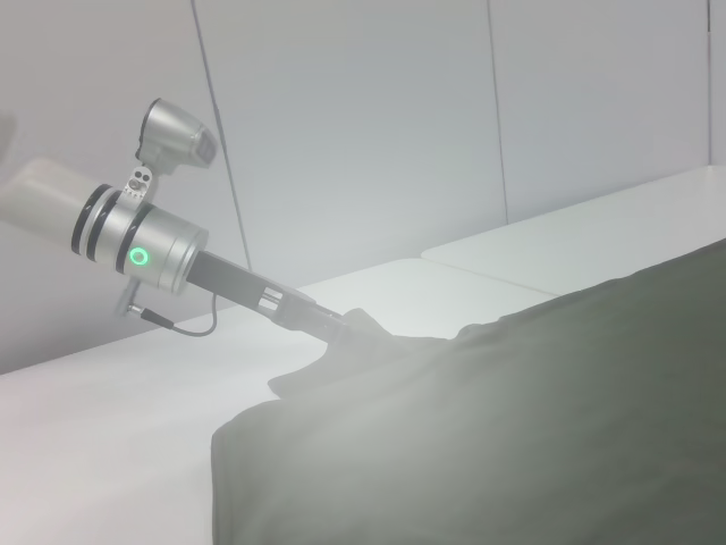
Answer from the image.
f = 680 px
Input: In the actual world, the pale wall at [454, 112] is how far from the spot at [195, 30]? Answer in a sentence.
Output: The direct distance between the pale wall at [454, 112] and the spot at [195, 30] works out to 357 millimeters.
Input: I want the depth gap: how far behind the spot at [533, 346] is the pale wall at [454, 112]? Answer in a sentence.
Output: Behind the spot at [533, 346], at a greater camera distance, sits the pale wall at [454, 112], by 373 millimeters.
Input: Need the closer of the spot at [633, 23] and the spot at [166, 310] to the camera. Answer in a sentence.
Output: Out of the spot at [633, 23] and the spot at [166, 310], closest to the camera is the spot at [166, 310].
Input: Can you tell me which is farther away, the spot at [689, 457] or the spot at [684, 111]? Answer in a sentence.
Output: Between the spot at [689, 457] and the spot at [684, 111], the greater distance from the camera belongs to the spot at [684, 111].
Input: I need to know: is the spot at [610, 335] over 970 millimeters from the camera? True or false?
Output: false
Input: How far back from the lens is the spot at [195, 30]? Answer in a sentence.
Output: Looking through the camera, the spot at [195, 30] is about 769 millimeters away.
